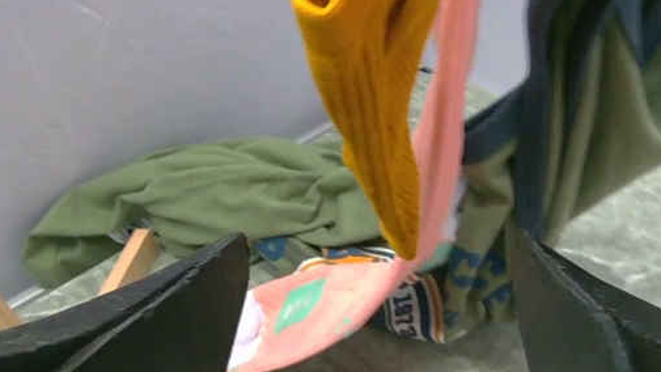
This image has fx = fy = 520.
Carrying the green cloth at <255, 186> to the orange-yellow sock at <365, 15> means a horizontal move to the right in the frame.
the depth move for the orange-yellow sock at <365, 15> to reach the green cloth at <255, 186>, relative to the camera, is farther
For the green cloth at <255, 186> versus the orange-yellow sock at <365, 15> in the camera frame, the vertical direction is down.
